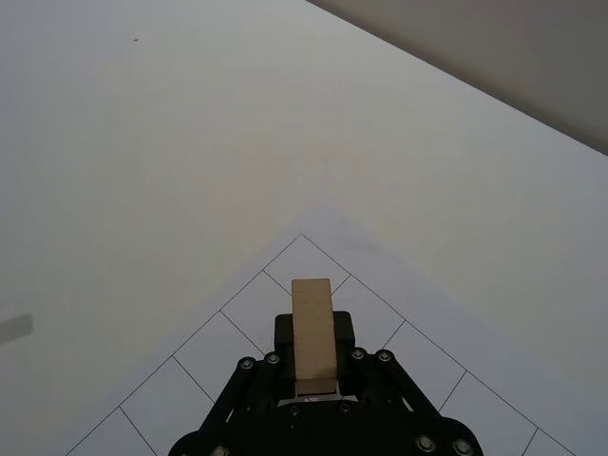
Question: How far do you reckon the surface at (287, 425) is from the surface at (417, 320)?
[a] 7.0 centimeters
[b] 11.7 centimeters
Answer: [b] 11.7 centimeters

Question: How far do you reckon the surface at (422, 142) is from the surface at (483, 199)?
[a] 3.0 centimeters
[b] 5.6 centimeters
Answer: [b] 5.6 centimeters

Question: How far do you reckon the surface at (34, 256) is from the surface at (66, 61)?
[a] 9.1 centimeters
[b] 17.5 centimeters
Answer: [b] 17.5 centimeters

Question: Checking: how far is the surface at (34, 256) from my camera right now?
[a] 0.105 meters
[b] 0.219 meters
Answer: [b] 0.219 meters

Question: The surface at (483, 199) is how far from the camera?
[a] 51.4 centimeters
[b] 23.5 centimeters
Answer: [b] 23.5 centimeters

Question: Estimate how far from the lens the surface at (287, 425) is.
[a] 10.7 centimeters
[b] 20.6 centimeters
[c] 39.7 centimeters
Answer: [a] 10.7 centimeters

